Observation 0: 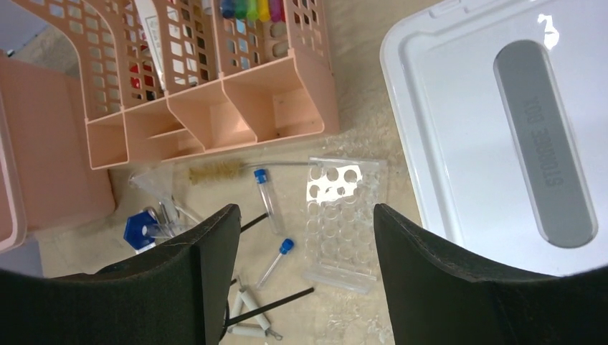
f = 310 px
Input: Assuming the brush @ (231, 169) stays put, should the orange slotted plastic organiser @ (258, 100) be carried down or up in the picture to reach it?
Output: down
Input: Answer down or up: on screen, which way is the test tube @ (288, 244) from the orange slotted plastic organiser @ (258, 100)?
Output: down
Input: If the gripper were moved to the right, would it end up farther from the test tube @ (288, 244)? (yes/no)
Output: yes
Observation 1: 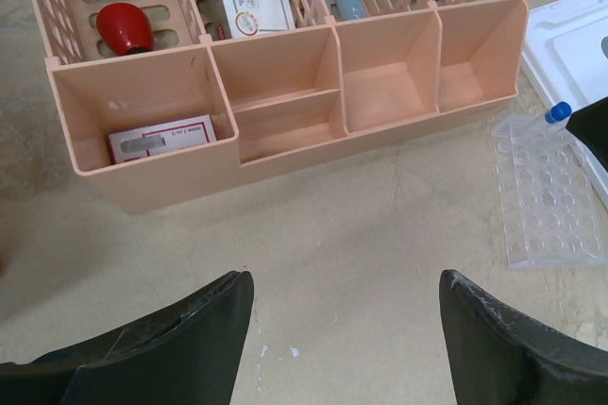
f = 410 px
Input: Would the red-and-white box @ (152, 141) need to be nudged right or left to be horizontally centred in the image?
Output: right
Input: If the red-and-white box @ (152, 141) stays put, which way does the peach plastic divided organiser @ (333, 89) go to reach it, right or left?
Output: left
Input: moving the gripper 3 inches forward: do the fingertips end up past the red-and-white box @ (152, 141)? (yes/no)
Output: no
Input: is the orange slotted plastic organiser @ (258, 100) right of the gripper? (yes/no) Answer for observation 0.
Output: no
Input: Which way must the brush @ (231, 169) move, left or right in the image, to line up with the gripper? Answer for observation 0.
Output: right
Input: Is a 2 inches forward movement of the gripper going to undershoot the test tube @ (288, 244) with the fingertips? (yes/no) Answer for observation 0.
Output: yes
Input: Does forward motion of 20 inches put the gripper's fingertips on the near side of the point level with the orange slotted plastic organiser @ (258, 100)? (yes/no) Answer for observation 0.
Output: no
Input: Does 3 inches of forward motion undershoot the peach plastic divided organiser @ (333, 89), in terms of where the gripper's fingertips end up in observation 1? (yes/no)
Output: yes
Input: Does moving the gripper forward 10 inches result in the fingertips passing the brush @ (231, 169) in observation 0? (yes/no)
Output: yes
